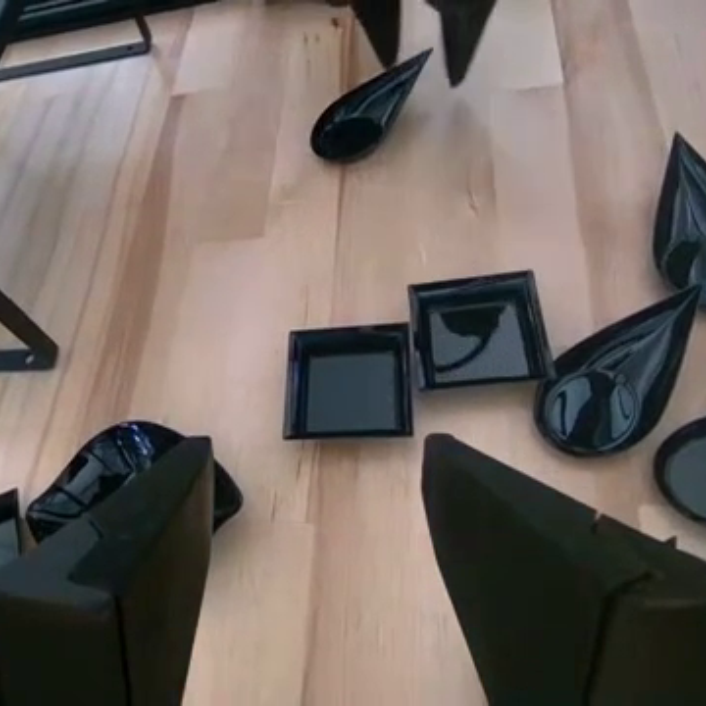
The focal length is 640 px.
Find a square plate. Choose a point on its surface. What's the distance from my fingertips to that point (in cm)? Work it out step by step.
Where the fingertips would meet: at (324, 471), depth ≈ 11.0 cm
Square plate: at (350, 393), depth ≈ 32.3 cm
Ahead = object depth - fingertip depth = 32.3 - 11.0 = 21.3 cm
Right of the fingertips ≈ 3.3 cm
Down from the fingertips ≈ -0.2 cm
Straight-line distance = sqrt(ahead^2 + right^2 + down^2) = sqrt(21.3^2 + 3.3^2 + (-0.2)^2) = 21.6 cm
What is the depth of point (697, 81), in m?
0.37
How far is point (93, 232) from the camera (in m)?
0.44
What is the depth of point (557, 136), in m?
0.38
